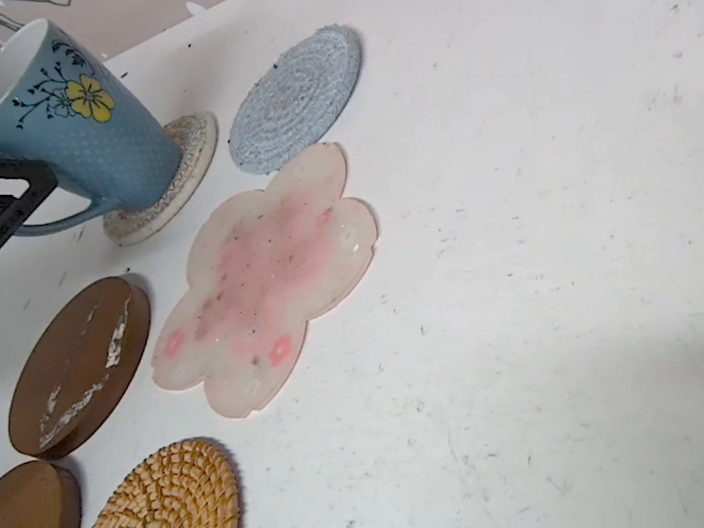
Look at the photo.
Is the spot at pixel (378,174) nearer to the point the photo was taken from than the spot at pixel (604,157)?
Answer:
nope
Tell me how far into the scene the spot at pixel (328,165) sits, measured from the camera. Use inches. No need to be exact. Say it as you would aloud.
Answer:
sixteen inches
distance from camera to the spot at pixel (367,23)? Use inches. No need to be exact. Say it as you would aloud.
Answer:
eighteen inches
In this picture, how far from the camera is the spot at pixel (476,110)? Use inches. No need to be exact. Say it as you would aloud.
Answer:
thirteen inches
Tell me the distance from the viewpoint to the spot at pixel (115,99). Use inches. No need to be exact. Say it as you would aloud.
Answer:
nineteen inches
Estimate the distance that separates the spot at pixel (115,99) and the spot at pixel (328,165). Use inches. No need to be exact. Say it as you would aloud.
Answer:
six inches
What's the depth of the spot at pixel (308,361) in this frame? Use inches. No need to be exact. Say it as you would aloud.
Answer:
thirteen inches
